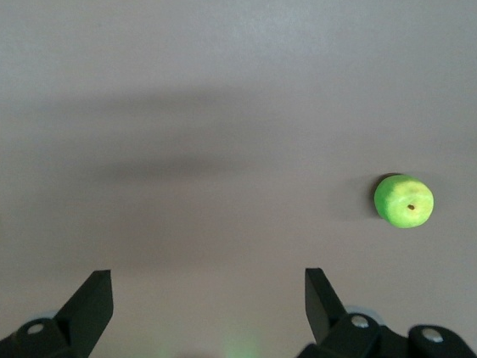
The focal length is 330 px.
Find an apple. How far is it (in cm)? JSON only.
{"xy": [402, 198], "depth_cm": 48.6}
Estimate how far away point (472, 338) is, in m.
0.641
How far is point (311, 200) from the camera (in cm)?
55.4
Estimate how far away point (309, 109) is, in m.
0.511
